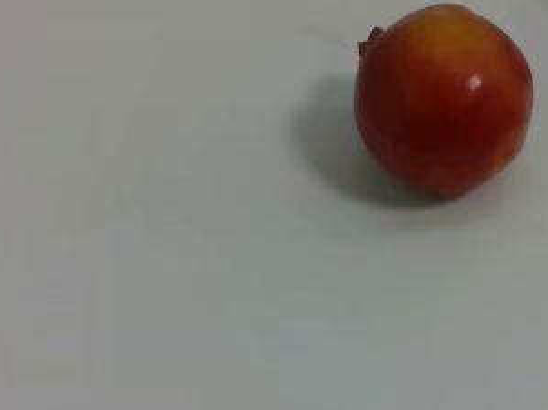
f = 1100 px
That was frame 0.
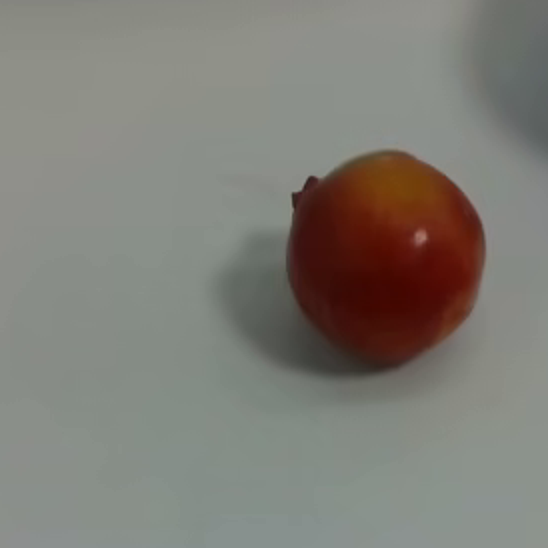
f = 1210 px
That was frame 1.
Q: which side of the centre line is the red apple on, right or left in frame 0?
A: Right.
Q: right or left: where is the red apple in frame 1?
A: Right.
